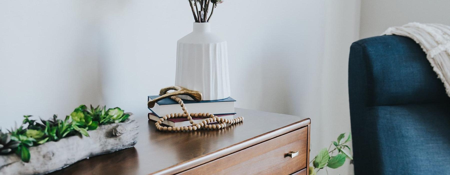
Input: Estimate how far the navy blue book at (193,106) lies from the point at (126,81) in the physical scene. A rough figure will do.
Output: About 0.2 m.
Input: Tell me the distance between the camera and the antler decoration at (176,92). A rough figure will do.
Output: The antler decoration at (176,92) sits about 1.4 m away.
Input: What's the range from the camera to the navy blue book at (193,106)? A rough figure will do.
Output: Around 1.4 m.
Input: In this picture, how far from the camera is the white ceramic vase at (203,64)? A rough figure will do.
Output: It's 1.5 m away.
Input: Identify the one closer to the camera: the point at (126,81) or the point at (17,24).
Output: The point at (17,24), by the look of it.
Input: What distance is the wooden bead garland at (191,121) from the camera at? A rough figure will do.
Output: Roughly 1.4 m.
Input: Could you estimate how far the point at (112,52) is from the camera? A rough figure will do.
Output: About 1.5 m from the camera.
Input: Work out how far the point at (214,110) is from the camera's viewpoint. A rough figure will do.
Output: The camera is 1.5 m from the point at (214,110).
